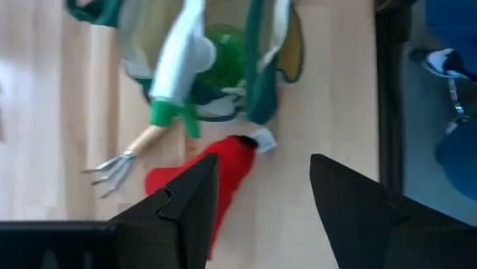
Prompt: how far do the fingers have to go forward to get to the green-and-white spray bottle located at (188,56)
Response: 8 centimeters

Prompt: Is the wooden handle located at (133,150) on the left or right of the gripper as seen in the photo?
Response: left

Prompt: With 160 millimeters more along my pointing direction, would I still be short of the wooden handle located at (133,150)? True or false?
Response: true

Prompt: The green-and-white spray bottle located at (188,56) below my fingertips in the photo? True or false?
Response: false

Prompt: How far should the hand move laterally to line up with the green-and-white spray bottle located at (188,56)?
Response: 4 centimeters left

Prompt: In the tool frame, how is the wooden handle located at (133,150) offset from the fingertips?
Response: 14 centimeters left; 10 centimeters down; 21 centimeters forward

